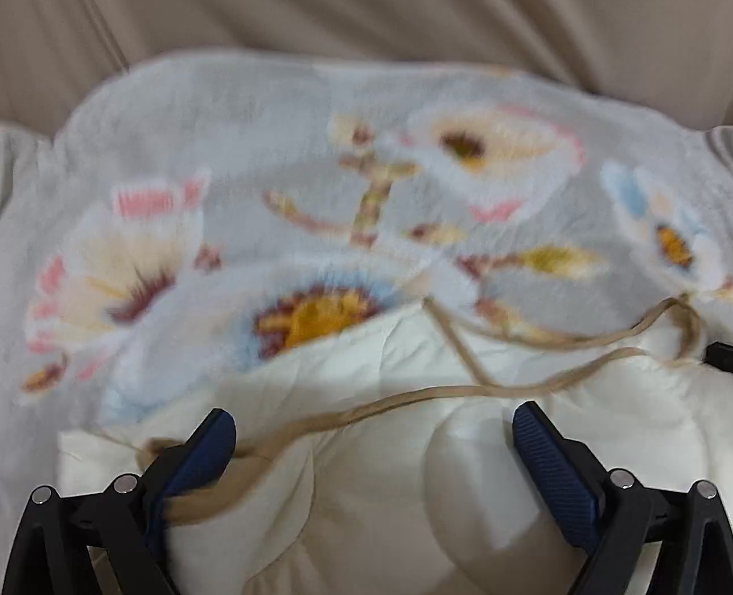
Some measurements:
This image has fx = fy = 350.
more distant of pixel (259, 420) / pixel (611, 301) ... Pixel (611, 301).
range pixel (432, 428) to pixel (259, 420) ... 7.0 cm.
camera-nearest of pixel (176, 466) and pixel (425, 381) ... Pixel (176, 466).
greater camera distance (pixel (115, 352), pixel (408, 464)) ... Pixel (115, 352).
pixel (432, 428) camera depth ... 12.7 cm.
